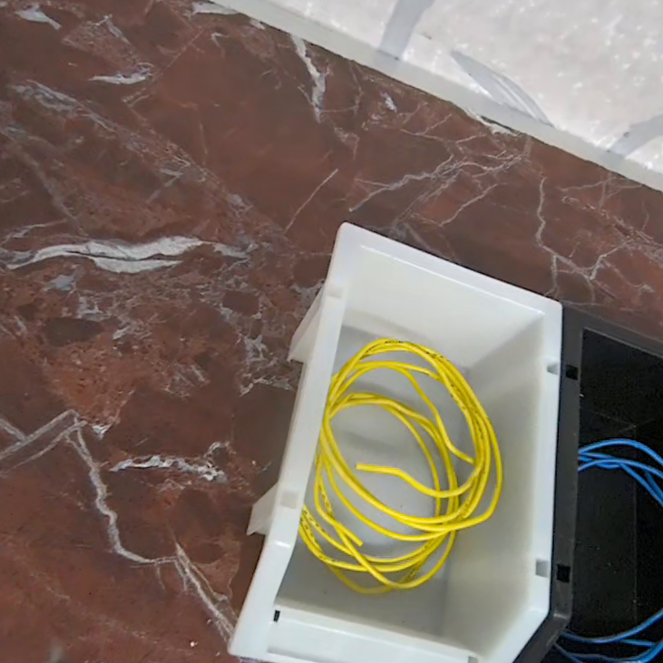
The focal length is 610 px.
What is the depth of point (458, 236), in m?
0.406
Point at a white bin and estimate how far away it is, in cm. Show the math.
Position in the image: (434, 641)
Edges: (287, 438), (552, 496)
Span in pixels = sqrt((552 - 287)**2 + (496 - 438)**2) = 271 px
Physical span ~ 12.1 cm
Distance = focal length * physical span / span in pixels = 610 * 12.1 / 271 = 27.2 cm
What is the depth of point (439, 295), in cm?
30.3
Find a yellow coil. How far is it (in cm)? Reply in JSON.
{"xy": [476, 497], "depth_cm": 29.0}
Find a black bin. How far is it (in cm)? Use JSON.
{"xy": [639, 392], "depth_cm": 35.3}
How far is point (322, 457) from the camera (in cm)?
30.4
